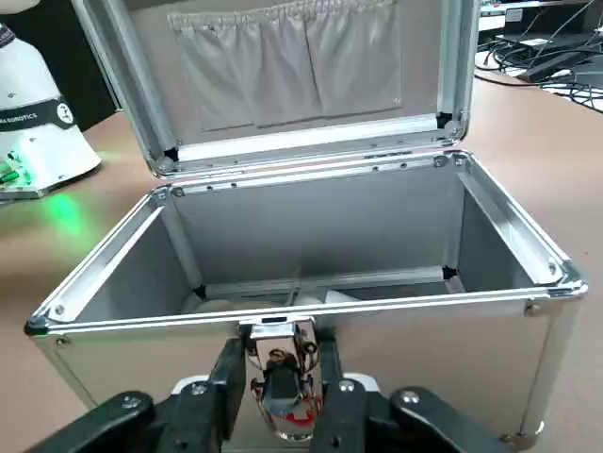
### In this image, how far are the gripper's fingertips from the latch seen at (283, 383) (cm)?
1.3

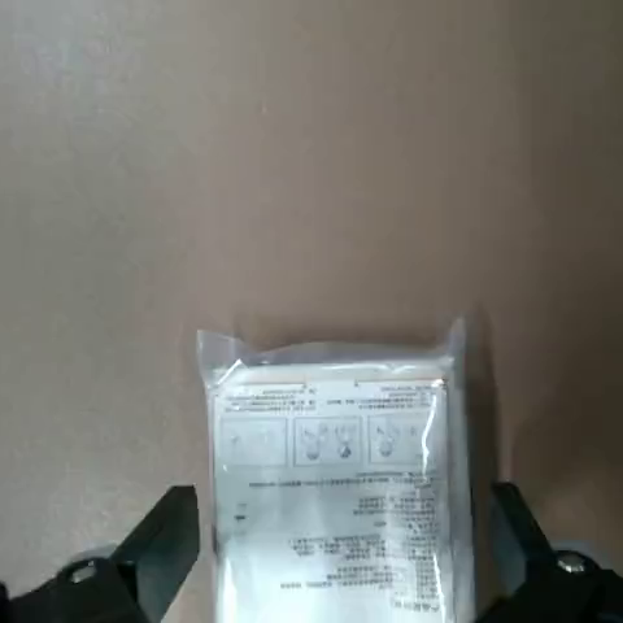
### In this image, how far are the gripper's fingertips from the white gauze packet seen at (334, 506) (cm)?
1.7

